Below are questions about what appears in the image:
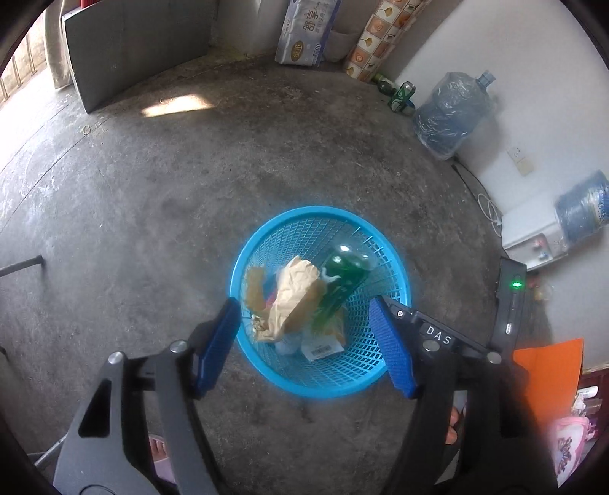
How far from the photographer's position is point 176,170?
477 millimetres

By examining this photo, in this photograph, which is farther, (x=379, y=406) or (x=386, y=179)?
(x=386, y=179)

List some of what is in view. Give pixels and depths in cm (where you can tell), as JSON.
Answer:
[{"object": "white barcode label", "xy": [323, 348]}, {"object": "grey concrete floor", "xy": [152, 190], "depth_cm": 44.2}, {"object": "water jug", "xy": [452, 114]}, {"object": "crumpled tan paper wad", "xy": [293, 300]}, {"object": "green plastic drink bottle", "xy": [342, 281]}, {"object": "round blue plastic mesh basket", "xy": [396, 289]}]

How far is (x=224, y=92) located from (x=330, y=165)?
1.410ft

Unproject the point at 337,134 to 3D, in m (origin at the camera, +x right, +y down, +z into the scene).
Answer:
(0.100, -0.347, 0.696)

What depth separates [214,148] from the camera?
0.531 metres

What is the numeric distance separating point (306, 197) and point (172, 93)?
1.884 ft

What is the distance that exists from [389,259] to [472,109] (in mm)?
829

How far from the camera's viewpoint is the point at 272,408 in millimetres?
372

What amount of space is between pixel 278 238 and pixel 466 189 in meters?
0.997

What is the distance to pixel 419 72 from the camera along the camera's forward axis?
2.724 ft

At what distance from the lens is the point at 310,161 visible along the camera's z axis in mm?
612

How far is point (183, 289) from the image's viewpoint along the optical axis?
1.317 feet

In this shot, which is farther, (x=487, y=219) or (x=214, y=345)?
(x=487, y=219)

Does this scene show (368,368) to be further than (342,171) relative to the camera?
No

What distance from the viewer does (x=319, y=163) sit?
2.035 ft

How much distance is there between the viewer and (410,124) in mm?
907

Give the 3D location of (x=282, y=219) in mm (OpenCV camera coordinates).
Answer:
(-31, -29, 294)
